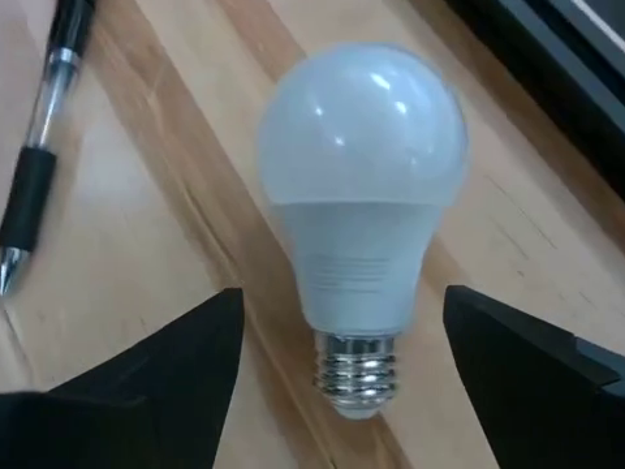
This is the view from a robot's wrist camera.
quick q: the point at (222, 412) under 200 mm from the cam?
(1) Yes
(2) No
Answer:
1
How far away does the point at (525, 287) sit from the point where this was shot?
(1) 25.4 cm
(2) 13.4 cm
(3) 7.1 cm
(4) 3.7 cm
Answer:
2
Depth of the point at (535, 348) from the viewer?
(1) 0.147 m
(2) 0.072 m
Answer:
2
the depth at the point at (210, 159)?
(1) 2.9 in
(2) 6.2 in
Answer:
2
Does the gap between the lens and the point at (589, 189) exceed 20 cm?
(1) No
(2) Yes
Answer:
1
